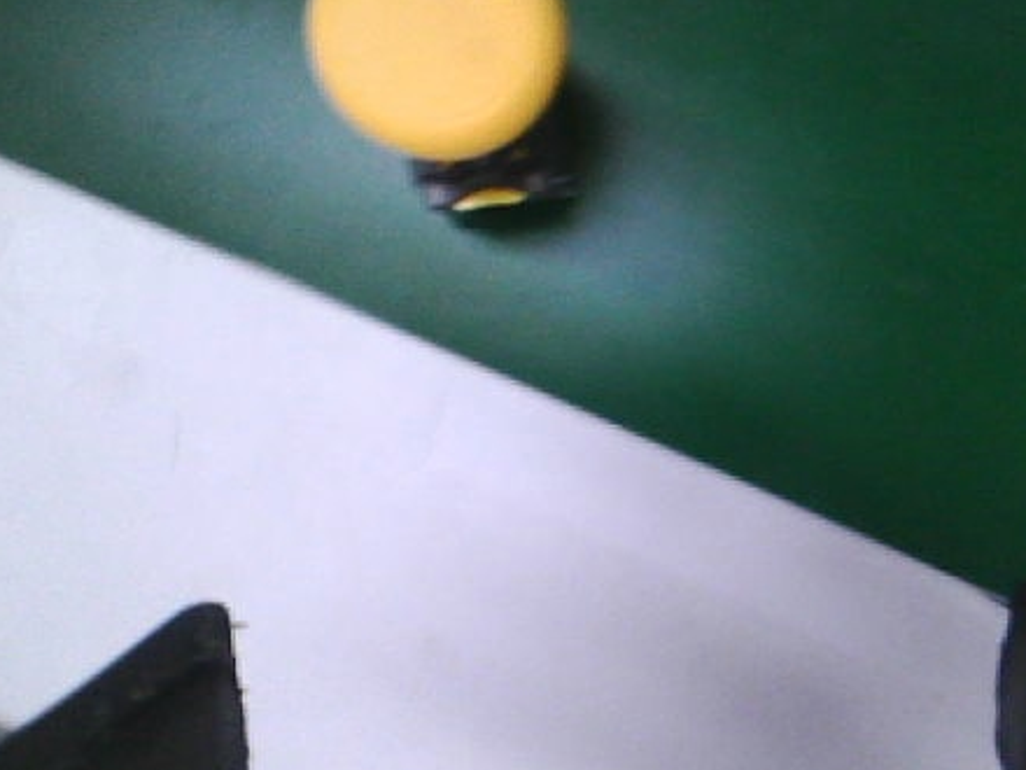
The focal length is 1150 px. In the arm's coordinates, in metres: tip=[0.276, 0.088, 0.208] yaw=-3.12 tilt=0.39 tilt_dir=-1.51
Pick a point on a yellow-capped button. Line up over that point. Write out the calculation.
Yellow-capped button: at (432, 5)
Spot straight below the gripper: (651, 513)
Gap right in the picture: about -0.031 m
Gap up in the picture: about 0.089 m
Picture right, in the arm's axes = (cos(yaw), sin(yaw)) = (cos(-3.12), sin(-3.12)) = (-1.000, -0.022)
Picture up, in the arm's axes = (-sin(yaw), cos(yaw)) = (0.022, -1.000)
Move = gap right * picture right + gap up * picture up = -0.031 * (-1.000, -0.022) + 0.089 * (0.022, -1.000) = (0.033, -0.088) m
New position = tip + move = (0.276, 0.088) + (0.033, -0.088) = (0.309, 0.000) m
Distance to move = sqrt(0.033^2 + (-0.088)^2) = 0.094 m
Lined up already (within 0.02 m)? 0.094 >= 0.02, so no
